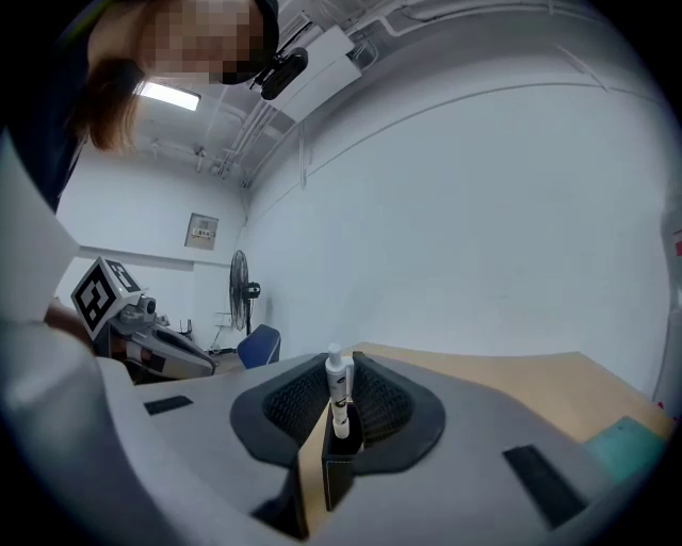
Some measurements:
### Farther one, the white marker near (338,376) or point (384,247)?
Point (384,247)

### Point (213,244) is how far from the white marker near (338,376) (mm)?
2872 mm

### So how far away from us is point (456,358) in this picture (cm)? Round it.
49 cm

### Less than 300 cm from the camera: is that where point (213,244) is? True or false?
True

